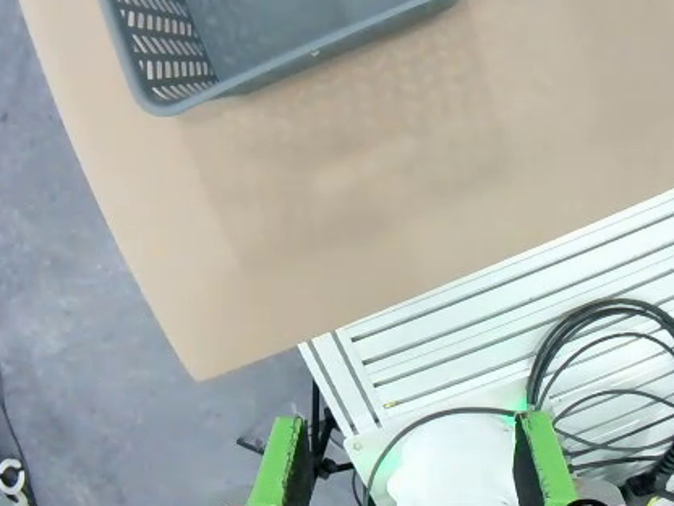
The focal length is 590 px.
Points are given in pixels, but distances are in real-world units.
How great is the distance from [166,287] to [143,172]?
0.100 m

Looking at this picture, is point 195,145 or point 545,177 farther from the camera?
point 195,145

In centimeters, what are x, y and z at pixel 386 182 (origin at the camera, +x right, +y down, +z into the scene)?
(3.7, -5.4, 44.3)

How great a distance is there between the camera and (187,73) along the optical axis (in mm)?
393

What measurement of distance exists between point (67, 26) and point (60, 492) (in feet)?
5.831

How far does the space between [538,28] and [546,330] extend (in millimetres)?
329

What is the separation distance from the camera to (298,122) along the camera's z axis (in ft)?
1.448

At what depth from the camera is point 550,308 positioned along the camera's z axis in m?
0.589

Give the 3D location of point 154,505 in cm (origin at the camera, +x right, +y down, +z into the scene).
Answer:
(-58.9, 78.5, 167.3)

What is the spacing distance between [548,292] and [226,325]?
1.079 ft

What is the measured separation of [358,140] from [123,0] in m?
0.200

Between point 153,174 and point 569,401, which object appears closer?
point 153,174

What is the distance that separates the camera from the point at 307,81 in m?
0.433

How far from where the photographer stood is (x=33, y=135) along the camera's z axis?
1.435 m

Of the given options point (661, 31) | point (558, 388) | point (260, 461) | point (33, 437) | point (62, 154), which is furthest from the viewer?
point (33, 437)

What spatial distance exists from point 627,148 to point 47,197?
1.477 meters

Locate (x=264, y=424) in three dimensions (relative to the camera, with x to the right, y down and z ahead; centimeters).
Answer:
(-20.1, 46.1, 153.9)

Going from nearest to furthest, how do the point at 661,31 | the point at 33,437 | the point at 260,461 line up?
the point at 661,31
the point at 260,461
the point at 33,437

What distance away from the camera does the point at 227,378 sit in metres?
1.523

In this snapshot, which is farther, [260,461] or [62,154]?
[260,461]

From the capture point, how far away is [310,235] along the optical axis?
46.2 centimetres

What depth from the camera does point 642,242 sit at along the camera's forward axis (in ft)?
1.820

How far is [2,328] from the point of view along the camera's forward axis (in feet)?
5.273
